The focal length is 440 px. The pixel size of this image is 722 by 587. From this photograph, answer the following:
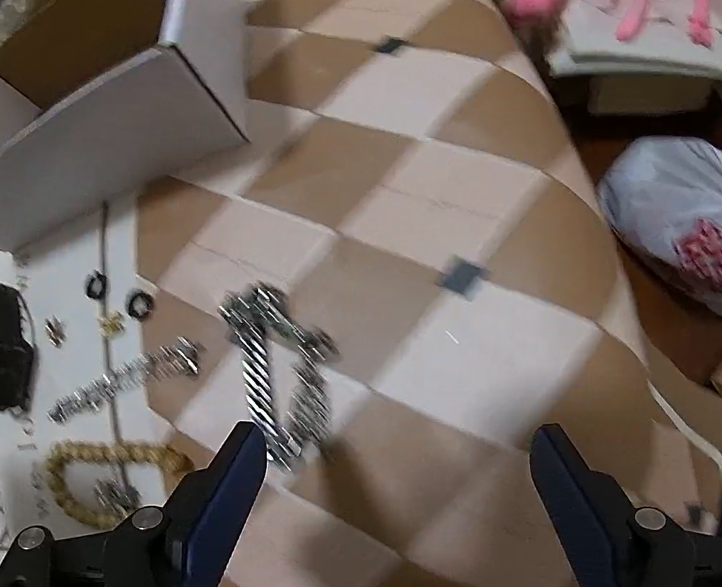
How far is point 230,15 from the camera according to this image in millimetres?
185

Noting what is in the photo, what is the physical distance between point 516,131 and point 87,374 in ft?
0.72

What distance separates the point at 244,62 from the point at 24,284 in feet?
0.58

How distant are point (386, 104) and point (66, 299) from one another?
0.18 m

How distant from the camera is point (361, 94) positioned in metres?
0.18

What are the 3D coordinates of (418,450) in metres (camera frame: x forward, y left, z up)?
(0.140, -0.019, -0.052)

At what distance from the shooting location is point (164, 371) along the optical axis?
0.17 m

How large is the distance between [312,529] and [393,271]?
3.91 inches

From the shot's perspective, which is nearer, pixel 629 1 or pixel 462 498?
pixel 462 498

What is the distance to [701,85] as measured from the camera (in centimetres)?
44.9

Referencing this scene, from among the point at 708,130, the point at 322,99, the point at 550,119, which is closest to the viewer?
the point at 550,119

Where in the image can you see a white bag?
(700, 230)

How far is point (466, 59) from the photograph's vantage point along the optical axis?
175 millimetres

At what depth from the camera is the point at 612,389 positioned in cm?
12.6

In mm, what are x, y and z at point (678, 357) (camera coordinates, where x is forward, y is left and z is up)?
(504, -453, -88)

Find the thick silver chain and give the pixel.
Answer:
(280, 379)

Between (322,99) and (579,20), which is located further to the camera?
(579,20)

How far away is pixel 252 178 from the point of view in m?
0.18

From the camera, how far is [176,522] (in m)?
0.07
